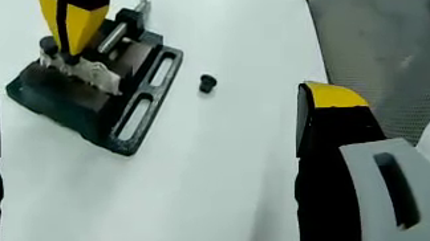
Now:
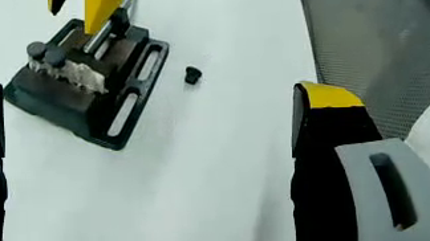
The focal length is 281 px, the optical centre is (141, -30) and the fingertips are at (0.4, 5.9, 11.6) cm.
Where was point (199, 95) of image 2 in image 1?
[213, 103]
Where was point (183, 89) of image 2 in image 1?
[197, 97]
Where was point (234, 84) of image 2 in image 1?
[247, 93]
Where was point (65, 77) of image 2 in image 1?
[78, 75]
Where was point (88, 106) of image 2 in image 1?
[100, 107]
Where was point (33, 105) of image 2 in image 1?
[40, 103]
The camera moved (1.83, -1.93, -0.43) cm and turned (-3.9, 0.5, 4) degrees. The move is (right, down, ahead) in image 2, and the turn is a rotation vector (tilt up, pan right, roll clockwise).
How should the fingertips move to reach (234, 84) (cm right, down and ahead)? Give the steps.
Same point in image 1: (247, 93)
Lens distortion: too large to triangulate
Depth ≈ 28.9 cm
Right of the camera ≈ 10.6 cm
Down from the camera ≈ 13.0 cm
From the fingertips = (right, down, depth) − fingertips = (10.6, 13.0, 28.9) − (0.4, 5.9, 11.6) = (10.2, 7.1, 17.3) cm
Between the fingers? no
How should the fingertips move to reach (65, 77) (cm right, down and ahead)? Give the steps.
Same point in image 1: (78, 75)
Lens distortion: too large to triangulate
Depth ≈ 23.9 cm
Right of the camera ≈ -7.0 cm
Down from the camera ≈ 9.9 cm
From the fingertips = (right, down, depth) − fingertips = (-7.0, 9.9, 23.9) − (0.4, 5.9, 11.6) = (-7.4, 4.0, 12.3) cm
Between the fingers? no
